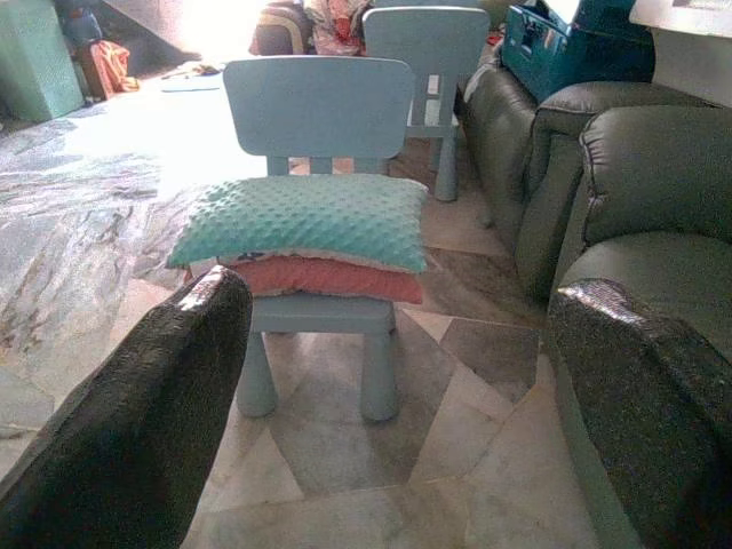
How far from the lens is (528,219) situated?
1232mm

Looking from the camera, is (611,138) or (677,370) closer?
(677,370)

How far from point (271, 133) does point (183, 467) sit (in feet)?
3.163

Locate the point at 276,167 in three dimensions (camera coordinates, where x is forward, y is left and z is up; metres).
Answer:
(1.002, 0.199, 0.214)

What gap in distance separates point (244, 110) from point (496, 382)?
2.739ft

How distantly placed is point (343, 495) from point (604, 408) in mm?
917

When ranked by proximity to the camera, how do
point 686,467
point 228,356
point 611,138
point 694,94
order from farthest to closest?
1. point 694,94
2. point 611,138
3. point 228,356
4. point 686,467

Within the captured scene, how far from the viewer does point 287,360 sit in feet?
3.783

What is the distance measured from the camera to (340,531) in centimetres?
84.3

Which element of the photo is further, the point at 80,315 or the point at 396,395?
the point at 80,315

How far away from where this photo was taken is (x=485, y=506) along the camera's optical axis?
874 millimetres

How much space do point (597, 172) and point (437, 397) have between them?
59.1cm

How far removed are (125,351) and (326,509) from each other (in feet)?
3.036

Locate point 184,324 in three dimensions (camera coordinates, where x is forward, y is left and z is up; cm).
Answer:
(7.1, 2.8, -0.9)

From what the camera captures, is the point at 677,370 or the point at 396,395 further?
the point at 396,395

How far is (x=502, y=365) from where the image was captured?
114.3cm

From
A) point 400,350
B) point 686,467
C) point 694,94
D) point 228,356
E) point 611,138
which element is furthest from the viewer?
point 400,350

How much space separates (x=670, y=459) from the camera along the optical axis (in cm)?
6.6

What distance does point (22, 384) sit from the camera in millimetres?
1096

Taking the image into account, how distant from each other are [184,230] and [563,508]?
87.4cm

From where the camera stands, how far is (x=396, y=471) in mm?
927

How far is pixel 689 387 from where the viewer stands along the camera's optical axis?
0.206 feet

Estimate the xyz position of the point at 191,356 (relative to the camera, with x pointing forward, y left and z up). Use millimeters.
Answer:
(70, 27, -14)
